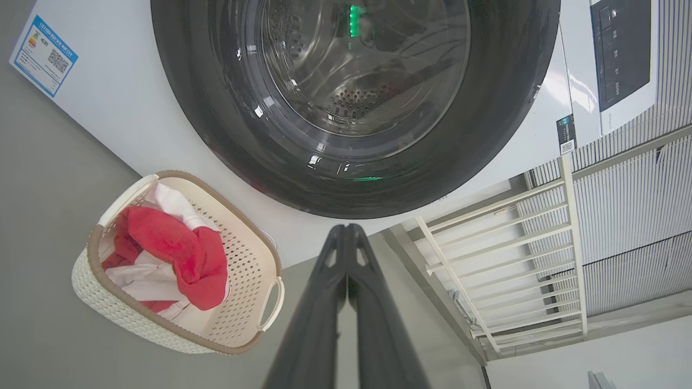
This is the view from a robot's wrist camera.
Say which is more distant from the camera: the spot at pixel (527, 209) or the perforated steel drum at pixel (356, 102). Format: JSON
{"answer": "spot at pixel (527, 209)"}
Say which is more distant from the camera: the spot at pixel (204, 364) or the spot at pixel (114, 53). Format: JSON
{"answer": "spot at pixel (204, 364)"}
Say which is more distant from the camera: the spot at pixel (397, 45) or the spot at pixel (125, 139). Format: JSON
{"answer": "spot at pixel (125, 139)"}
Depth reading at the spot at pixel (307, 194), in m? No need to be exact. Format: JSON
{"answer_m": 0.45}
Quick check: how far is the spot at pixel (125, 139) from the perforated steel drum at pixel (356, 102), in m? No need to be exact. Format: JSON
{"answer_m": 0.40}
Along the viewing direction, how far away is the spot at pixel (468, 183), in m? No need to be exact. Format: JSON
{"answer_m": 0.46}
